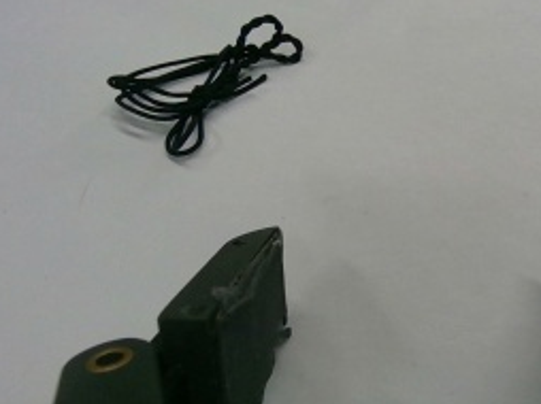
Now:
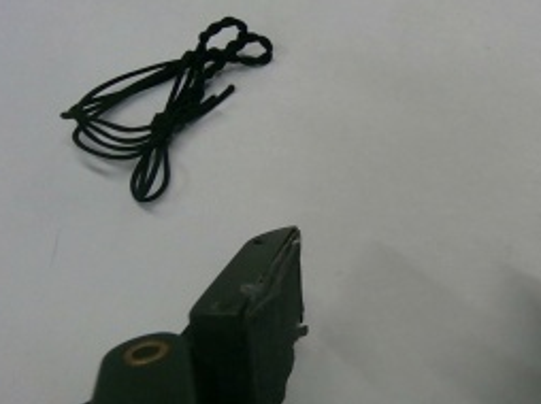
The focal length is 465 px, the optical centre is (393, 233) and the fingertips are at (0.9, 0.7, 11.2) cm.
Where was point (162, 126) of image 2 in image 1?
[201, 95]
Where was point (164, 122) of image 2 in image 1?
[202, 91]
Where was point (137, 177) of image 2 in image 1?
[172, 136]
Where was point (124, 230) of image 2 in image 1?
[154, 180]
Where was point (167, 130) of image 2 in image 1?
[204, 101]
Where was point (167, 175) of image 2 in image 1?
[200, 138]
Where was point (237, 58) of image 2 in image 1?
[271, 55]
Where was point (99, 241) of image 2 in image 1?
[128, 187]
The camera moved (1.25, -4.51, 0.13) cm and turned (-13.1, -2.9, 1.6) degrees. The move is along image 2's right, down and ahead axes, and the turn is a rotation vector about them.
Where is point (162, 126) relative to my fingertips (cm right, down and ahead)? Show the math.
In image 1: (201, 95)
Lens distortion: small
With the camera's turn undone = (201, 95) rotated by (13.1, 2.9, -1.6) degrees = (205, -21)
Disparity in y = -21 - 126 = -147 px
Pixels from centre = -21 - 233 = -254 px
Depth = (focal length * move down - pixels from centre * move ahead) / disparity = (465 * (-4.51) - (-254) * 0.13) / (-147) = (-2097.15 - (-33.02)) / (-147) = -2064.13 / (-147) = 14.0 cm
Right of the camera = (x - centre x) * depth / focal length = (162 - 393) * 14.0 / 465 = -7.0 cm
Down from the camera = (y - centre y) * depth / focal length = (126 - 233) * 14.0 / 465 = -3.2 cm
From the fingertips = (right, down, depth) - fingertips = (-7.0, -3.2, 14.0) - (0.9, 0.7, 11.2) = (-7.9, -3.9, 2.8) cm
Is that point where the fingertips would close? no
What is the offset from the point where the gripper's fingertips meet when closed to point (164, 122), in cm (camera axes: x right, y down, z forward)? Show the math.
In image 1: (202, 91)
Lens distortion: small
With the camera's turn undone = (202, 91) rotated by (13.1, 2.9, -1.6) degrees = (205, -26)
Disparity in y = -26 - 122 = -148 px
Pixels from centre = -26 - 233 = -259 px
Depth = (focal length * move down - pixels from centre * move ahead) / disparity = (465 * (-4.51) - (-259) * 0.13) / (-148) = (-2097.15 - (-33.67)) / (-148) = -2063.48 / (-148) = 13.9 cm
Right of the camera = (x - centre x) * depth / focal length = (164 - 393) * 13.9 / 465 = -6.8 cm
Down from the camera = (y - centre y) * depth / focal length = (122 - 233) * 13.9 / 465 = -3.3 cm
From the fingertips = (right, down, depth) - fingertips = (-6.8, -3.3, 13.9) - (0.9, 0.7, 11.2) = (-7.7, -4.0, 2.7) cm
Is that point where the fingertips would close? no
